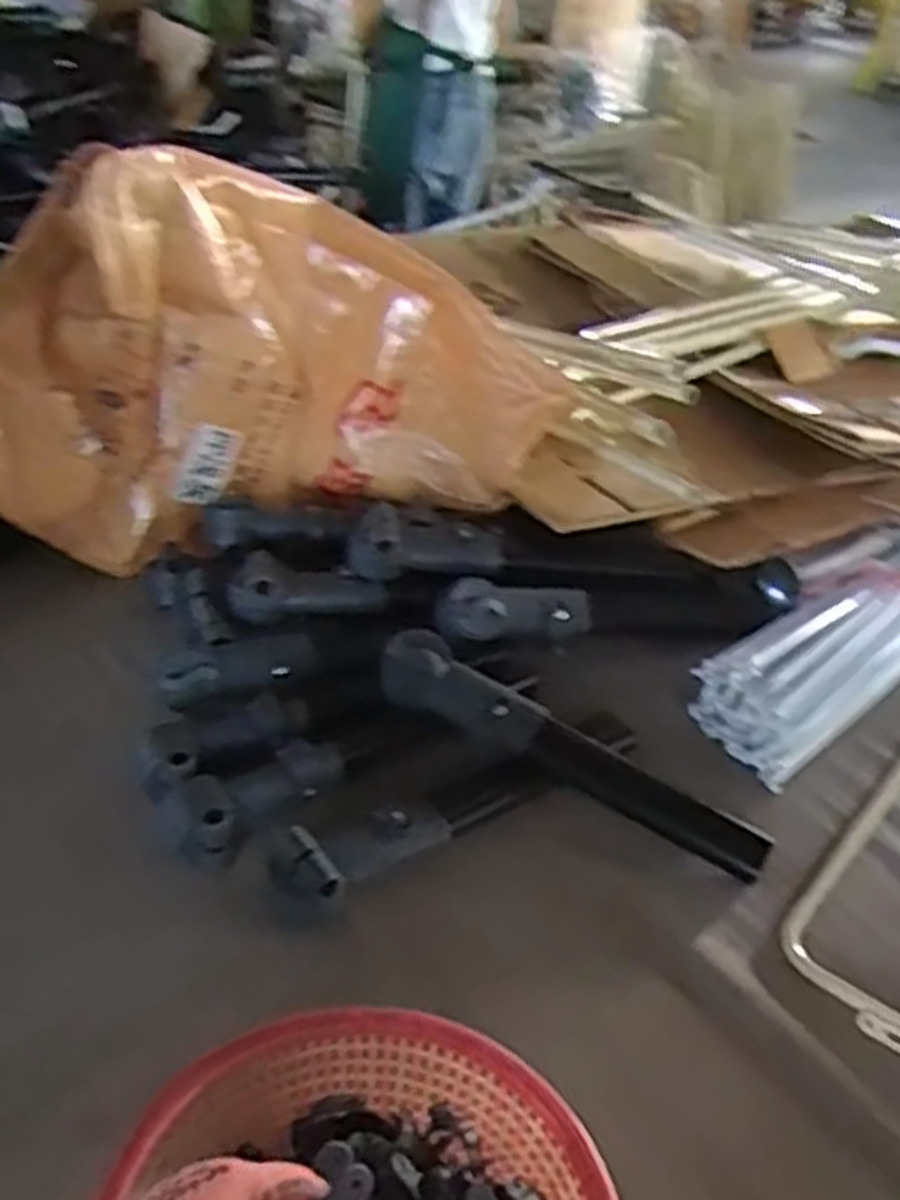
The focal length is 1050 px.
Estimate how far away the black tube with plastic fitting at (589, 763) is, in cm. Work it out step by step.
Edge pixels: (381, 652), (771, 850)
Actual size ≈ 40.5 cm
Size in pixels = sqrt((771 - 381)^2 + (850 - 652)^2) = 437 px
Depth = focal length * actual size / size in pixels = 1050 * 40.5 / 437 = 97.3 cm
